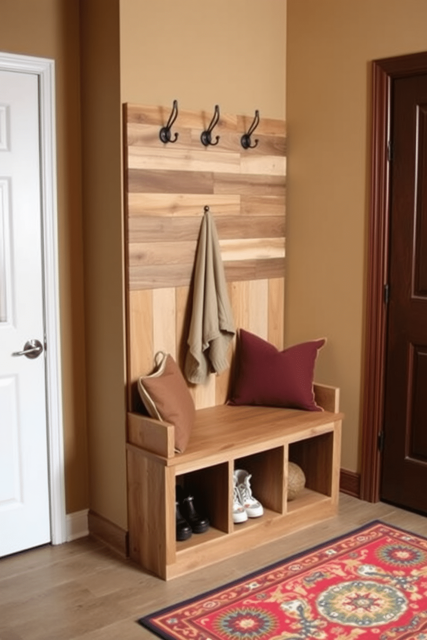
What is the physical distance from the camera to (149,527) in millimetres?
3178

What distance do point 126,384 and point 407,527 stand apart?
1460 millimetres

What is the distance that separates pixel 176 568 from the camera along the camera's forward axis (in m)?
3.13

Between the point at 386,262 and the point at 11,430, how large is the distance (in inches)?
74.1

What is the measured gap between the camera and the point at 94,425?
352 cm

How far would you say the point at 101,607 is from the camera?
2902 millimetres

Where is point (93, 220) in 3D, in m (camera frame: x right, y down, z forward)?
(-0.52, -0.44, 3.40)

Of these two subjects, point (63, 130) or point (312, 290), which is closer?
point (63, 130)

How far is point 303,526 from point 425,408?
80cm

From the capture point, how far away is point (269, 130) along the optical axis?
389 cm

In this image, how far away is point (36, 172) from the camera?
3297mm

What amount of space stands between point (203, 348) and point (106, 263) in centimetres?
58

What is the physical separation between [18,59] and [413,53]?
5.64ft

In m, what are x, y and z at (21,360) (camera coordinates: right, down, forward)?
(-0.82, 0.17, 3.32)

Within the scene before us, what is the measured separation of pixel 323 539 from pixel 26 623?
135cm

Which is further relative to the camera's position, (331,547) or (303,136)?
(303,136)

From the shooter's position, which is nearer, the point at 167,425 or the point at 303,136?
the point at 167,425

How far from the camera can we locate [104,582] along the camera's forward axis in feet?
10.2

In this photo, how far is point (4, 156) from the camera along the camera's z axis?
10.5ft

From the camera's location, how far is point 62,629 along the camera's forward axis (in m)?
2.75

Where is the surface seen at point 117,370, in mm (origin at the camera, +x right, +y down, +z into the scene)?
(-410, 216, 3326)
